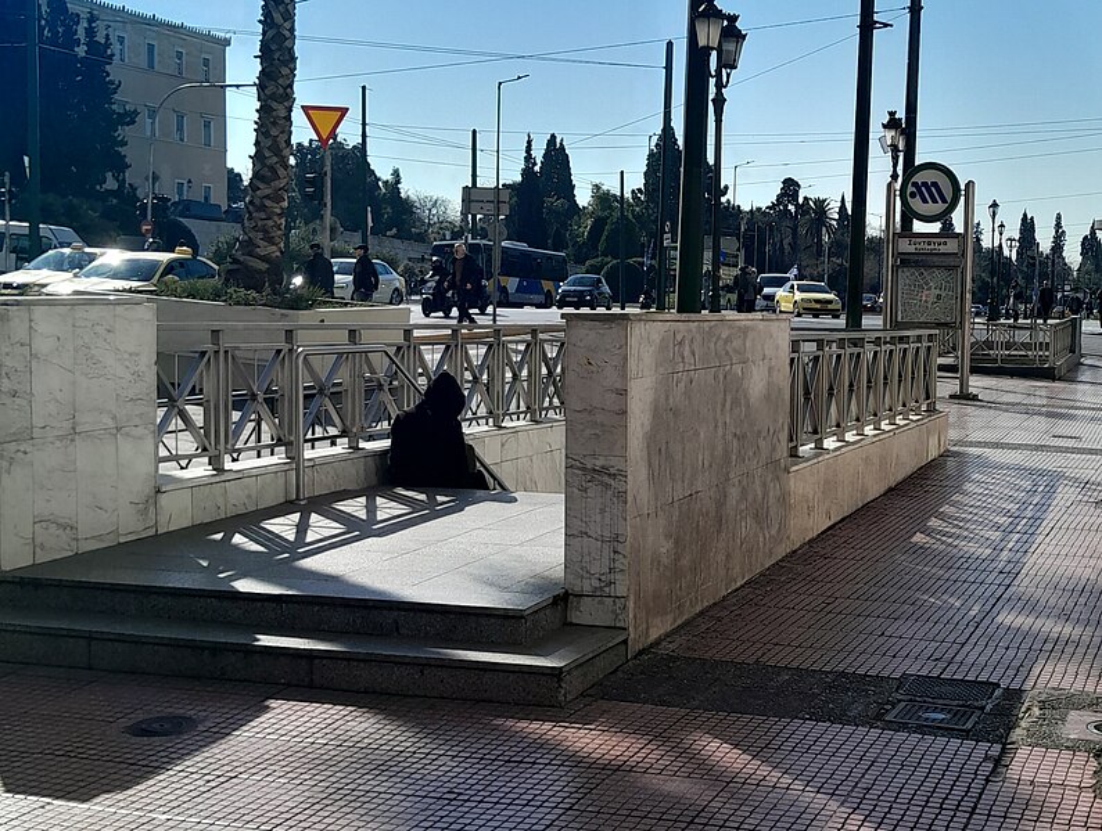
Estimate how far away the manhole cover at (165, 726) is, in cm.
587.9
